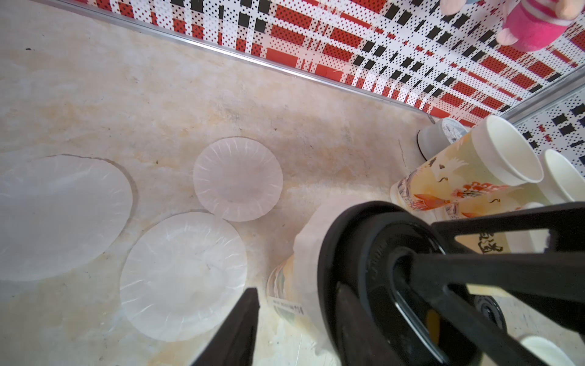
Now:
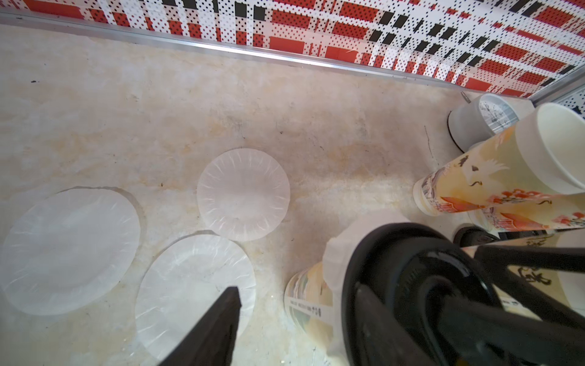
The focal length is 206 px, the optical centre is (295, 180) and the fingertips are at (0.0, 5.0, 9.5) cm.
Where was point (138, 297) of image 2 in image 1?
[124, 269]
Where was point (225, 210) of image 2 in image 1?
[220, 192]
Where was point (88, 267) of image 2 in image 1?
[71, 235]
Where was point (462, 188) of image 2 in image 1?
[431, 185]
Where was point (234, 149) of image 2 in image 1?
[231, 138]
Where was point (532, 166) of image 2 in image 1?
[485, 161]
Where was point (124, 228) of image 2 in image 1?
[114, 199]
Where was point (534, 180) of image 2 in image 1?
[487, 173]
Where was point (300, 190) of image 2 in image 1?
[291, 181]
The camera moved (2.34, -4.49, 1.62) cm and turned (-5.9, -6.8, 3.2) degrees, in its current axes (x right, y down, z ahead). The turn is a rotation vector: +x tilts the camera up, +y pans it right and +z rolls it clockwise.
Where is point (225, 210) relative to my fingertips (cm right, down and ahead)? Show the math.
Match in image 1: (220, 192)
Lens distortion: small
Without the rotation = (220, 192) rotated by (5.9, 6.8, -3.2) degrees = (247, 174)
Parallax in y = 174 - 210 = -36 px
Pixels from centre = 174 - 180 = -6 px
Depth = (focal length × move down - pixels from centre × move ahead) / parallax = (206 × (-4.49) - (-6) × 1.62) / (-36) = (-924.94 - (-9.72)) / (-36) = -915.22 / (-36) = 25.4 cm
Right of the camera ≈ -8.6 cm
Down from the camera ≈ 3.5 cm
Offset = (right, down, depth) - fingertips = (-8.6, 3.5, 25.4) - (0.0, 5.0, 9.5) = (-8.6, -1.5, 15.9) cm
Is that point where the fingertips would close? no
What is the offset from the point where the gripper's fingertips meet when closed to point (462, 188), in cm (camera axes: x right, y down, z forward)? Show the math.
Match in image 1: (431, 185)
Lens distortion: small
Without the rotation = (431, 185) rotated by (5.9, 6.8, -3.2) degrees = (470, 154)
Parallax in y = 154 - 188 = -34 px
Pixels from centre = 154 - 180 = -26 px
Depth = (focal length × move down - pixels from centre × move ahead) / parallax = (206 × (-4.49) - (-26) × 1.62) / (-34) = (-924.94 - (-42.12)) / (-34) = -882.82 / (-34) = 26.0 cm
Right of the camera = (x - centre x) × depth / focal length = (462 - 295) × 26.0 / 206 = 21.1 cm
Down from the camera = (y - centre y) × depth / focal length = (188 - 180) × 26.0 / 206 = 1.0 cm
Offset = (right, down, depth) - fingertips = (21.1, 1.0, 26.0) - (0.0, 5.0, 9.5) = (21.1, -4.0, 16.5) cm
Is that point where the fingertips would close? no
